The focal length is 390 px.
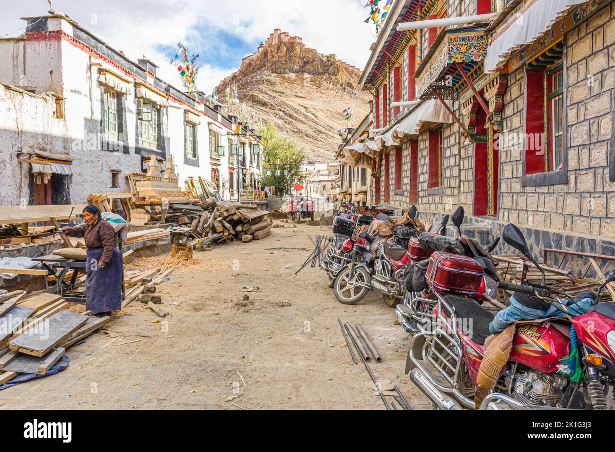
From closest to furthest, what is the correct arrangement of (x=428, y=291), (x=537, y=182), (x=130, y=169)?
(x=428, y=291)
(x=537, y=182)
(x=130, y=169)

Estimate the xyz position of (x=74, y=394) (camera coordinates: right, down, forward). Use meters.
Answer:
(-2.25, 1.62, 3.72)

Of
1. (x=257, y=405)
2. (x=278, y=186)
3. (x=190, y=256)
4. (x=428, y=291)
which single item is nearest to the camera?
(x=257, y=405)

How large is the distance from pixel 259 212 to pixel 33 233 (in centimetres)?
996

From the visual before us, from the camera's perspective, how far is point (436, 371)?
127 inches

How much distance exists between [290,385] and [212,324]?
242 centimetres

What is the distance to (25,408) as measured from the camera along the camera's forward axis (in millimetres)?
3475

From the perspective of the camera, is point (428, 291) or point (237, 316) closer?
point (428, 291)

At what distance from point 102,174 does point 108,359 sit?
1363cm

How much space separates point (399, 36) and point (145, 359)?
1567 cm

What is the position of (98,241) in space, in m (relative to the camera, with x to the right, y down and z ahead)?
(-3.21, 0.24, 5.95)

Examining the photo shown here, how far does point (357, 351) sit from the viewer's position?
4754 mm

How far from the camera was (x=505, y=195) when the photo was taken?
723 cm

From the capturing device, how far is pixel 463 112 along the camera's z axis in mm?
9180

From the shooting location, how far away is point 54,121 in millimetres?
13391

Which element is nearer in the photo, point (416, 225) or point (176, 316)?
point (176, 316)

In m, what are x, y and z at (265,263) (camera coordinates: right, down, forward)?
(-1.26, 1.12, 11.51)

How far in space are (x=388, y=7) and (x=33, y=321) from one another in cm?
1738

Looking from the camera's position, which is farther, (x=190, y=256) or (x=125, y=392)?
(x=190, y=256)

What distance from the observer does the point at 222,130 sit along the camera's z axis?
31703 mm

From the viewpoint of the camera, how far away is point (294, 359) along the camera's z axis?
177 inches

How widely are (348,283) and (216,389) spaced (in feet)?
12.1

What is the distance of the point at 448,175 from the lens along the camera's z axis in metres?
10.9
